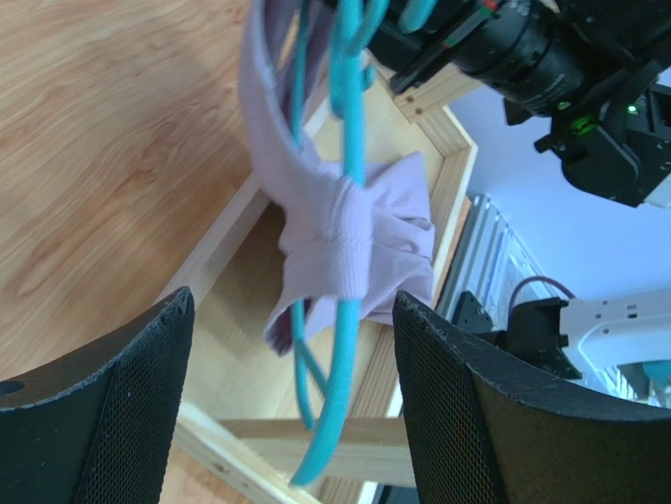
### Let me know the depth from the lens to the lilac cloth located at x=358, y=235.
Around 0.218 m

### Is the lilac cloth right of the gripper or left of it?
Right

